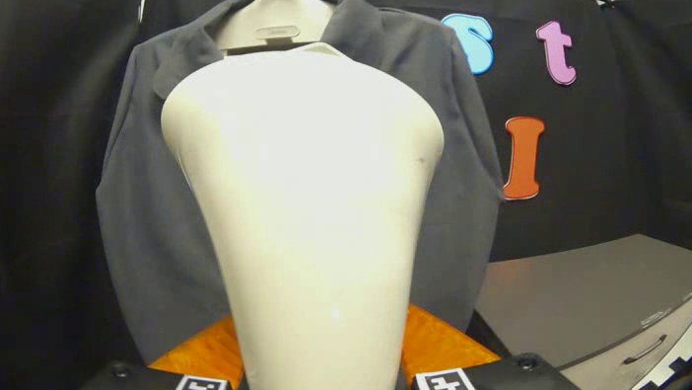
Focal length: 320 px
Assess if the dark grey jacket at (x=148, y=192) is at a larger distance from the camera than the cream garment steamer at (x=306, y=192). (Y/N) Answer: Y
How far is pixel (x=348, y=243) from where the picture was taken? [cm] Answer: 8.5
The cream garment steamer at (x=306, y=192) is how far from the dark grey jacket at (x=148, y=192)? [cm] Answer: 28.5
How far does pixel (x=297, y=146) sit from pixel (x=266, y=210)? [cm] Answer: 2.2
Camera-to-pixel (x=266, y=210) range? [cm] Answer: 8.3
Tell me the distance from the viewpoint to pixel (x=358, y=196). [cm] Answer: 8.8
Can you tell how much farther the camera is from pixel (x=508, y=226) than from pixel (x=297, y=146)? [cm] Answer: 99.1
How far off is pixel (x=508, y=226) from pixel (x=358, y=196)? [cm] Answer: 116.8
